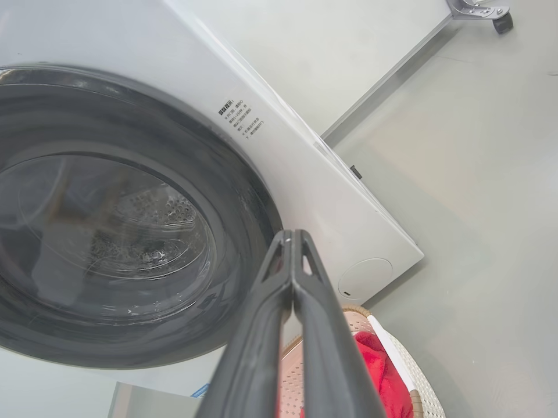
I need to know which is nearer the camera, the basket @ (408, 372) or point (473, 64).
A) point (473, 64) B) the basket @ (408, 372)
B)

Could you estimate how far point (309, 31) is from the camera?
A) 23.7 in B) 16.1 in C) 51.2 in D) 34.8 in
D)

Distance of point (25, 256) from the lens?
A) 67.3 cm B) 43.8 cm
B)

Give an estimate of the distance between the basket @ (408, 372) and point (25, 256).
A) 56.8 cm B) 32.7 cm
A)

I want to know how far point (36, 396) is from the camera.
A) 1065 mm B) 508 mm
A)

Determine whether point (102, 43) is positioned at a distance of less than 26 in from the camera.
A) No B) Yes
B)

